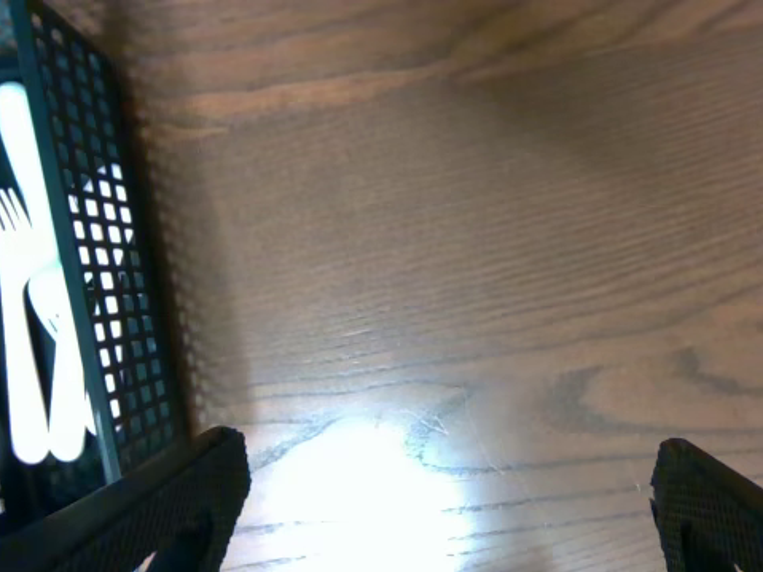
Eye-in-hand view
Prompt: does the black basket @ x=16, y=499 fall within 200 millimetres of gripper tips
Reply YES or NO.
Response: NO.

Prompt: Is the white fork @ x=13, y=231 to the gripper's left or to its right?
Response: Left.

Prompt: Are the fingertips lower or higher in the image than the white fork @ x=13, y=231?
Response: Lower.

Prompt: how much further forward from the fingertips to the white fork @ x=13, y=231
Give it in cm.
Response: ~20.5 centimetres.

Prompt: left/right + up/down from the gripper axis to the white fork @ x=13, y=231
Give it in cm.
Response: Left by 24.9 centimetres, down by 2.3 centimetres.

